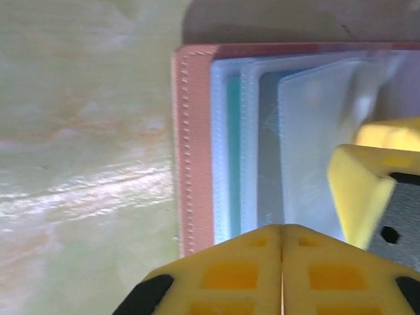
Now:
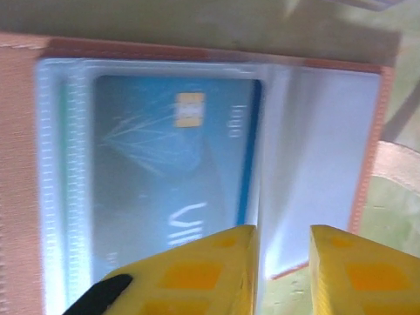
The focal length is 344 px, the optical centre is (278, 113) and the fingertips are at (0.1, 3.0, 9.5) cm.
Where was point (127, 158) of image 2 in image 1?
[277, 137]
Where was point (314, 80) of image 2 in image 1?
[407, 60]
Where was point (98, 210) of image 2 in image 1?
[260, 180]
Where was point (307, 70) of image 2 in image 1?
[401, 52]
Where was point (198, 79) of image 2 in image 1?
[322, 68]
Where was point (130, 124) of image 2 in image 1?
[279, 109]
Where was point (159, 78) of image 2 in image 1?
[296, 71]
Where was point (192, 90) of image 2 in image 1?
[318, 78]
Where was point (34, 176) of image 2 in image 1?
[209, 147]
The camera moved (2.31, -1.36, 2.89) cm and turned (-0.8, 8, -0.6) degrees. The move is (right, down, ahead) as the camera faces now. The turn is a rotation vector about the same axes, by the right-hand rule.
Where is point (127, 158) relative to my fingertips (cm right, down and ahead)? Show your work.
Same point in image 1: (277, 137)
Lens distortion: small
With the camera's turn undone = (277, 137) rotated by (0.8, -8, 0.6) degrees = (228, 132)
Shift in x = 228 - 127 = 101 px
Pixels from centre = 228 - 278 = -50 px
Depth = (focal length * move right - pixels from centre * move ahead) / shift = (344 * 2.31 - (-50) * 2.89) / 101 = (794.64 - (-144.5)) / 101 = 939.14 / 101 = 9.3 cm
Right of the camera = (x - centre x) * depth / focal length = (127 - 278) * 9.3 / 344 = -4.1 cm
Down from the camera = (y - centre y) * depth / focal length = (158 - 113) * 9.3 / 344 = 1.2 cm
From the fingertips = (right, down, depth) - fingertips = (-4.1, 1.2, 9.3) - (0.1, 3.0, 9.5) = (-4.2, -1.8, -0.2) cm
Between the fingers? maybe
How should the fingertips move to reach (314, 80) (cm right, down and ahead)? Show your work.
Same point in image 1: (407, 60)
Lens distortion: small
With the camera's turn undone = (407, 60) rotated by (0.8, -8, 0.6) degrees = (355, 58)
Shift in x = 355 - 314 = 41 px
Pixels from centre = 355 - 278 = 77 px
Depth = (focal length * move right - pixels from centre * move ahead) / shift = (344 * 2.31 - 77 * 2.89) / 41 = (794.64 - 222.53) / 41 = 572.11 / 41 = 14.0 cm
Right of the camera = (x - centre x) * depth / focal length = (314 - 278) * 14.0 / 344 = 1.5 cm
Down from the camera = (y - centre y) * depth / focal length = (80 - 113) * 14.0 / 344 = -1.3 cm
From the fingertips = (right, down, depth) - fingertips = (1.5, -1.3, 14.0) - (0.1, 3.0, 9.5) = (1.4, -4.3, 4.5) cm
Between the fingers? no
